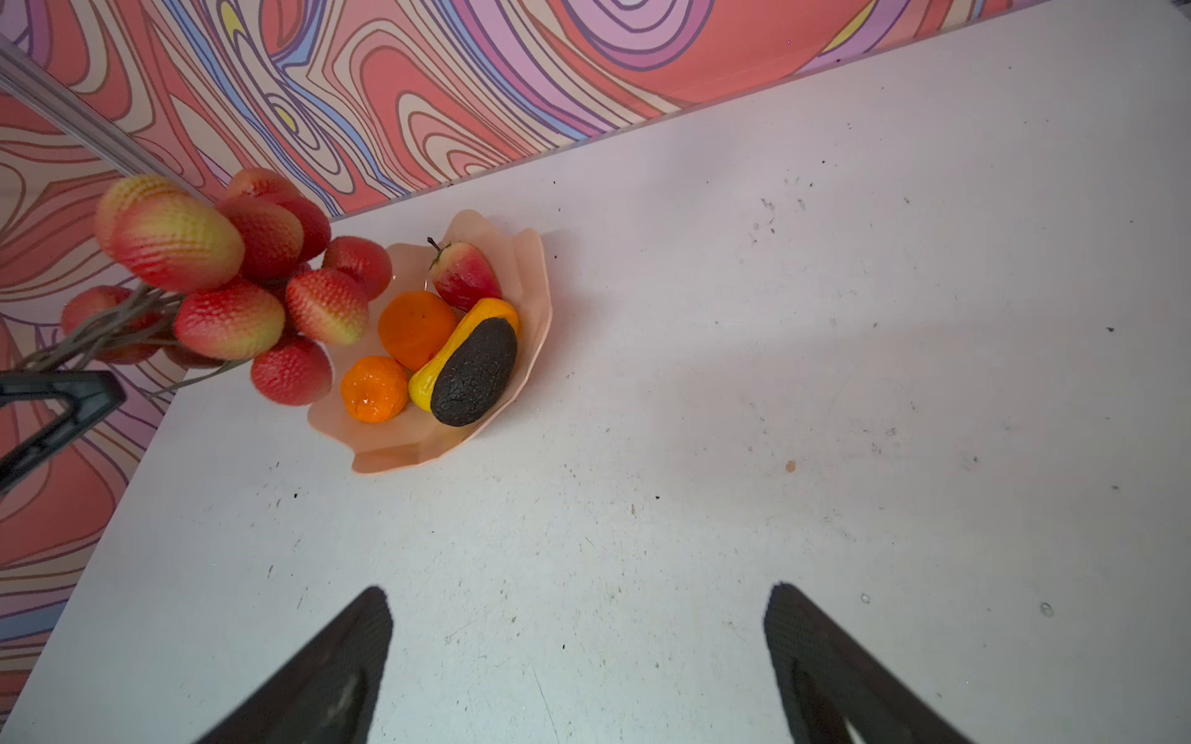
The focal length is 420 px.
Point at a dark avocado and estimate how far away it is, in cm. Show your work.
Location: (477, 370)
Endpoints: (443, 422), (510, 325)
Size in the image = √((510 - 443)² + (422 - 325)²) = 118 px
Actual size ≈ 9.2 cm
Distance from the camera = focal length × actual size / size in the image = 420 × 9.2 / 118 = 32.7 cm
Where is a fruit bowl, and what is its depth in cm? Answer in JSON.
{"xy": [411, 440], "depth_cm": 37.7}
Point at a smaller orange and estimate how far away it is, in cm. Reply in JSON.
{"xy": [374, 389], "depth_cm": 37.1}
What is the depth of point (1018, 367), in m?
0.258
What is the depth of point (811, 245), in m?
0.347
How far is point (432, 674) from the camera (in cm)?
30.6
